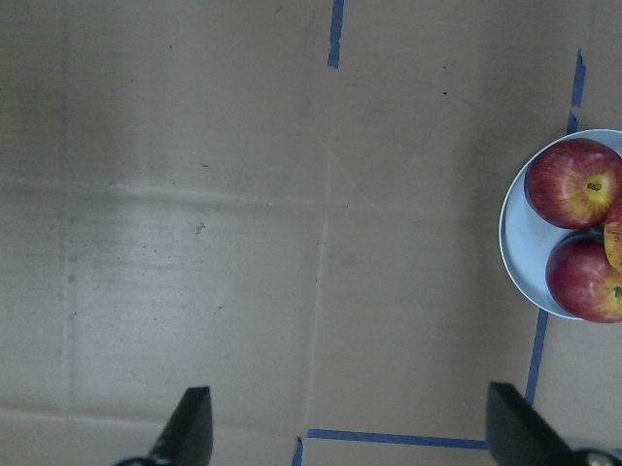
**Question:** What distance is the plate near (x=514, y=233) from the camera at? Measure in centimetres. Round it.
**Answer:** 44 centimeters

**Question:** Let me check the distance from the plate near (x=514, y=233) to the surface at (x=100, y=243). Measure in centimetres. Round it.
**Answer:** 40 centimeters

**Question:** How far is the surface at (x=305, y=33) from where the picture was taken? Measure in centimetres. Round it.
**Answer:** 41 centimeters

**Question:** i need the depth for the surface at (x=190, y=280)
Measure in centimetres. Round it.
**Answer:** 44 centimeters

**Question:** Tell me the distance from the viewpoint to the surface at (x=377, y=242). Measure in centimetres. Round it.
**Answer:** 44 centimeters

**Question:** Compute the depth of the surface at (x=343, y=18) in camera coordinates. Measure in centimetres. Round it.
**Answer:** 41 centimeters

